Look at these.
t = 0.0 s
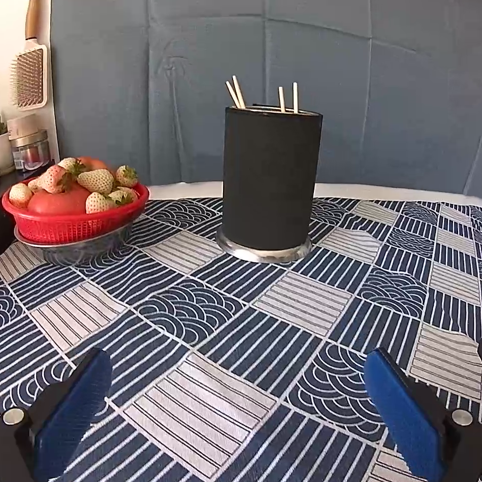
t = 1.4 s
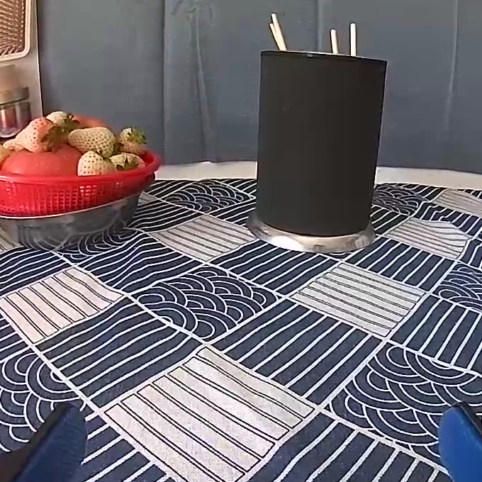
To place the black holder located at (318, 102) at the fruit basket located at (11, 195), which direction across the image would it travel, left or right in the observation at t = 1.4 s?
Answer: left
